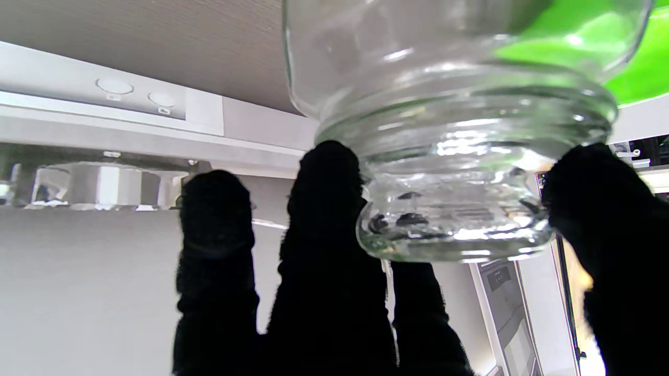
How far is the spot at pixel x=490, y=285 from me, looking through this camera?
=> Maybe 0.740 m.
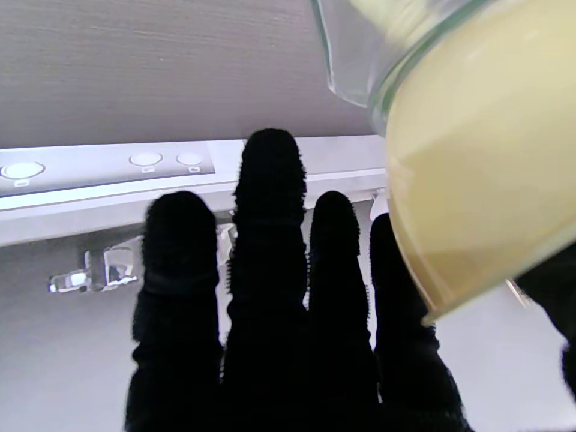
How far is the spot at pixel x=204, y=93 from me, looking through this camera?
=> Maybe 0.303 m.
